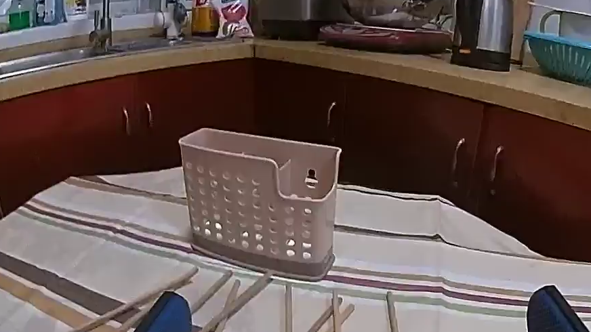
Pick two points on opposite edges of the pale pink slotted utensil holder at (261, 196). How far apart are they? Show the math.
Physical size ≈ 15.8 cm
Opposite edges: (247, 266), (266, 136)
Size in the image = √((266 − 247)² + (266 − 136)²) = 131 px
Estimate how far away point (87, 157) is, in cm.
85.2
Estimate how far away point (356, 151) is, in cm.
101.0
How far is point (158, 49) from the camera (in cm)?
99.8
